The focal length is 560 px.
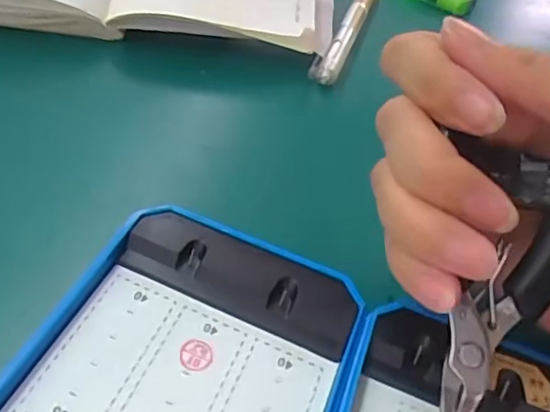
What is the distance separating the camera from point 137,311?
18.4cm

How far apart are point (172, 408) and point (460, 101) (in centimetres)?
11.9

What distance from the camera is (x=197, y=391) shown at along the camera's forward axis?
0.554 ft

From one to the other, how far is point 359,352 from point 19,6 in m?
0.243

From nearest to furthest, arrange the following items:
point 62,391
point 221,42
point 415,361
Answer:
point 62,391 < point 415,361 < point 221,42

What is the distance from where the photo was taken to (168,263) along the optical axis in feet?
0.640

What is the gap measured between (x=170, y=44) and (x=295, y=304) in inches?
6.99

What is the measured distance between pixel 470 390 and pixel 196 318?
0.083 metres

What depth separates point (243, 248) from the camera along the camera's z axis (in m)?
0.201

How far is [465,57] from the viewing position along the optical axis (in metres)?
0.163

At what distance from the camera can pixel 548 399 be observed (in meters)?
0.178

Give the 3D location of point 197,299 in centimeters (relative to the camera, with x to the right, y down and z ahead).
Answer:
(-2.6, 3.1, 19.0)

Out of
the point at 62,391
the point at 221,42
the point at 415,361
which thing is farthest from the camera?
the point at 221,42

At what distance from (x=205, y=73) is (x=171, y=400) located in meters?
0.191

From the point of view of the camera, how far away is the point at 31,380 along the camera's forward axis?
0.162 metres

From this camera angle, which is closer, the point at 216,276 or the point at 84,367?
the point at 84,367

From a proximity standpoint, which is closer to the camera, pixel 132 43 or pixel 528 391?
pixel 528 391

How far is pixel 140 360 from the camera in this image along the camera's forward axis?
0.172 meters

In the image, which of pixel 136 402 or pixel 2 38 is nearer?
pixel 136 402

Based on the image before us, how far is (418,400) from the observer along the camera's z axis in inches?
6.99

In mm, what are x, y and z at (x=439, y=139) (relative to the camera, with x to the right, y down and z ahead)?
(46, -19, 159)

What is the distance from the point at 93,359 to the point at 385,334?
9.2 cm

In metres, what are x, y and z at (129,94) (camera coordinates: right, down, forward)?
(-0.084, -0.064, 0.314)
